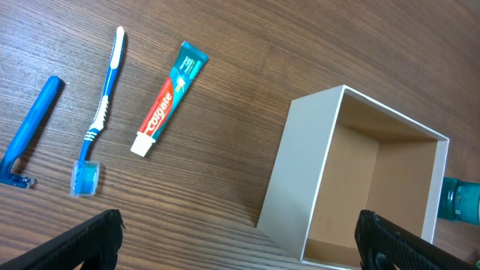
If the gripper's lateral error is its position minus the toothpaste tube's, with rightward positive in the camera view, is that error negative or positive?
positive
After a horizontal flip of the image, would the toothpaste tube sit on the right side of the blue handle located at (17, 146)?
no
Seen from the camera, would moving rightward make the gripper's sideways miss of the blue handle worse?
yes
